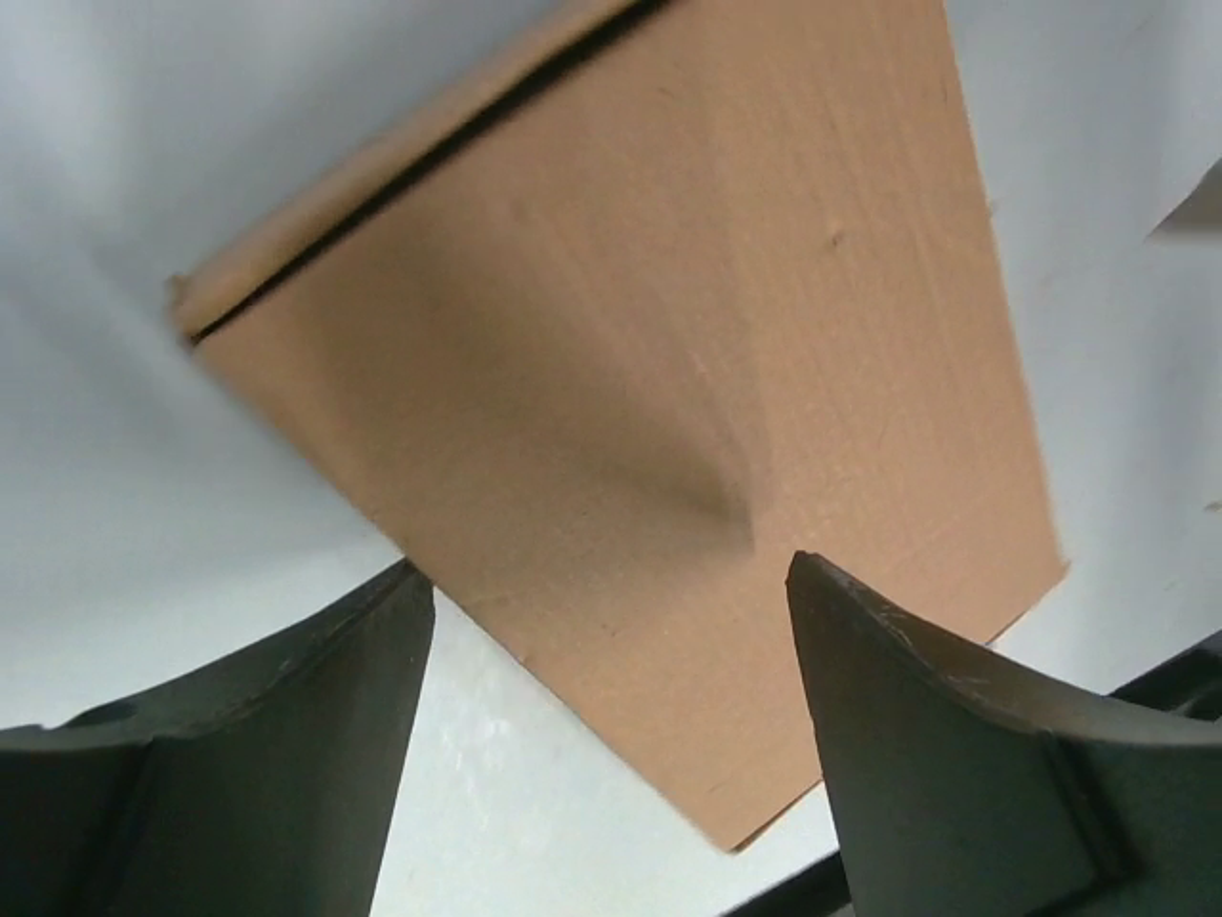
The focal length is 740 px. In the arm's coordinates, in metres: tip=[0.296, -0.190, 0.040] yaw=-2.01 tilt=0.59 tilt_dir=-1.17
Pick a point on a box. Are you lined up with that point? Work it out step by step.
Box: at (642, 325)
Going straight down, the gripper lands at: (600, 555)
Offset right in the picture ~ 0.003 m
Offset up in the picture ~ 0.050 m
Picture right, in the arm's axes = (cos(yaw), sin(yaw)) = (cos(-2.01), sin(-2.01)) = (-0.425, -0.905)
Picture up, in the arm's axes = (-sin(yaw), cos(yaw)) = (0.905, -0.425)
Move = offset right * picture right + offset up * picture up = 0.003 * (-0.425, -0.905) + 0.050 * (0.905, -0.425) = (0.044, -0.024) m
New position = tip + move = (0.296, -0.190) + (0.044, -0.024) = (0.340, -0.214) m
Distance to move = sqrt(0.044**2 + (-0.024)**2) = 0.050 m
Lined up (within 0.02 m)? 0.050 >= 0.02, so no
